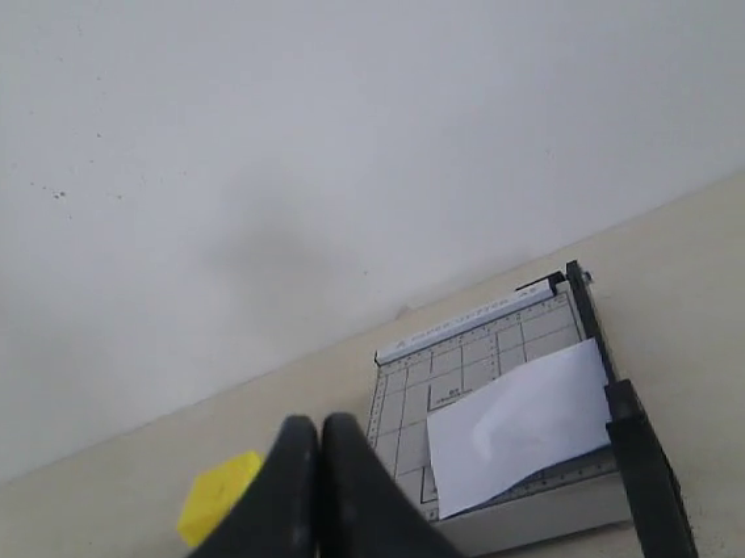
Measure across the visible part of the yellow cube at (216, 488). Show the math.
True span: about 8.0 cm
Edge pixels: (180, 535), (245, 453)
Span in the image = sqrt((245 - 180)^2 + (535 - 453)^2) = 105 px
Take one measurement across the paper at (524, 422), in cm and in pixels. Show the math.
True span: about 11.9 cm
Edge pixels: (433, 466), (604, 385)
Span in the image = sqrt((604 - 433)^2 + (466 - 385)^2) = 189 px
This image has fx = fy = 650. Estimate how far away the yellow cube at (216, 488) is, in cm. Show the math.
Distance from the camera = focal length * true span / span in the image = 650 * 8.0 / 105 = 49.5 cm
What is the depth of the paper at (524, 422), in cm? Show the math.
Distance from the camera = focal length * true span / span in the image = 650 * 11.9 / 189 = 40.9 cm
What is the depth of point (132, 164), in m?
0.710
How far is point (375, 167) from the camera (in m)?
0.659
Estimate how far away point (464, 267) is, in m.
0.696
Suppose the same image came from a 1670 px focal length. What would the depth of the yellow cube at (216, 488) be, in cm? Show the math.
Distance from the camera = focal length * true span / span in the image = 1670 * 8.0 / 105 = 127.2 cm
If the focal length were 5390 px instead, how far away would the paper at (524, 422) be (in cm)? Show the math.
Distance from the camera = focal length * true span / span in the image = 5390 * 11.9 / 189 = 339.4 cm
